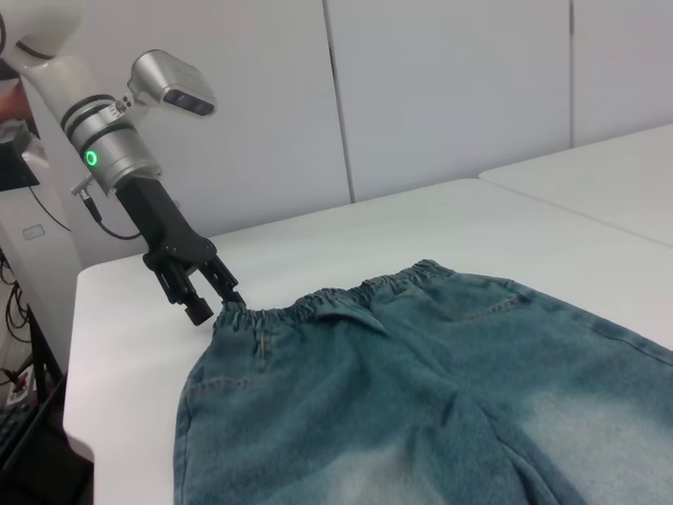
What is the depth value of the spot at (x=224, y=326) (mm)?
599 mm, roughly.
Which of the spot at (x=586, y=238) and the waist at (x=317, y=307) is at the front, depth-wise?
The waist at (x=317, y=307), it seems.
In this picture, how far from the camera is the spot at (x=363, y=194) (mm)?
Looks like 947 mm.
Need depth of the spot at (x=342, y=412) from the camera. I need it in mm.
456 mm.
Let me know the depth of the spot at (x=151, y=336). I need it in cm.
It's about 63.9 cm away.
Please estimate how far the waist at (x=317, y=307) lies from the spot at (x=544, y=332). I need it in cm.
About 20.3 cm apart.
